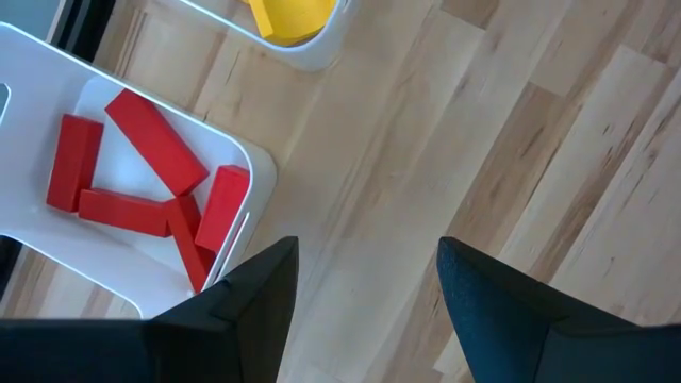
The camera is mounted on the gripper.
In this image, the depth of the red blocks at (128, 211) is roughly 27 centimeters.
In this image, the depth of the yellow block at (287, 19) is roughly 25 centimeters.
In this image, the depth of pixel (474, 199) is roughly 26 centimeters.
